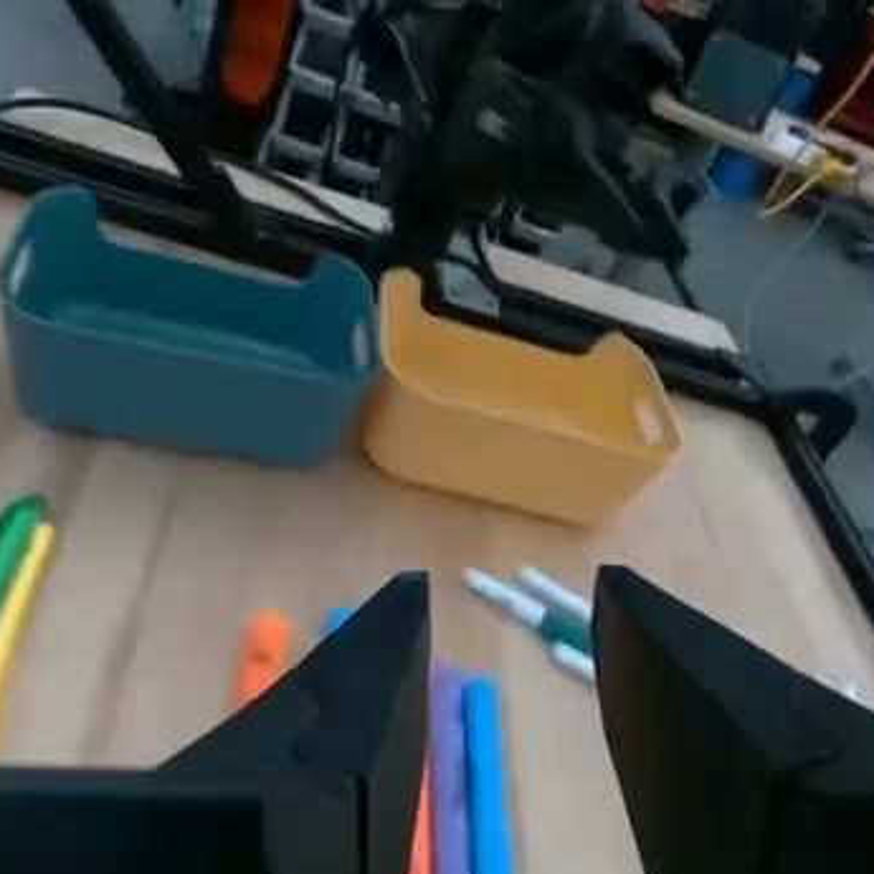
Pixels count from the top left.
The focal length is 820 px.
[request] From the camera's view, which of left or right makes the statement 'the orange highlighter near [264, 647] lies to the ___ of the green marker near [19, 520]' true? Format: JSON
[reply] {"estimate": "right"}
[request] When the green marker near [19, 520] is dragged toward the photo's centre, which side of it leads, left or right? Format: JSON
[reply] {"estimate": "right"}
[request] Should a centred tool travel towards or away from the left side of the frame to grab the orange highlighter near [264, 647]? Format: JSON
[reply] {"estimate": "towards"}
